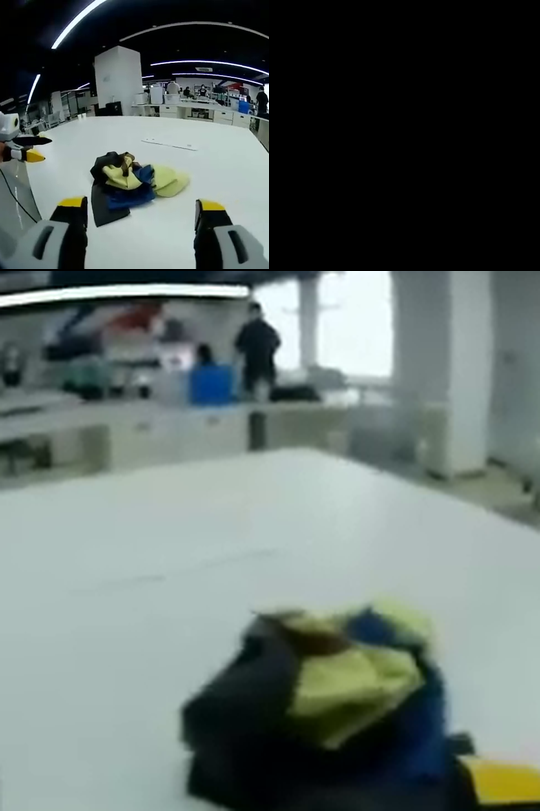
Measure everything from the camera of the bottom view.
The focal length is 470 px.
(1) How long would a straight line from the spot at 61,334 to the crumpled garment near 323,708 be? Use m. Roughly is fine. Just the number.
Solution: 6.3
(2) what is distance of the crumpled garment near 323,708 to the camera
Use m. Roughly is fine. Just the number.
Solution: 0.3
(3) What depth does the camera see the spot at 330,329 at? Use m. Roughly is fine. Just the number.
Solution: 5.5
(4) Quick sanity check: the spot at 361,458 more than 7 m out from the camera?
Solution: no
(5) Looking at this photo, what's the depth of the spot at 98,323? Use m. Roughly is fine. Just the number.
Solution: 5.4
(6) Give me the depth of the spot at 61,334. Use m. Roughly is fine. Just the number.
Solution: 5.3
(7) What's the depth of the spot at 456,446 in this frame? Use m. Roughly is fine. Just the number.
Solution: 4.3
(8) The spot at 507,329 — depth? Use m. Roughly is fine. Just the number.
Solution: 4.3
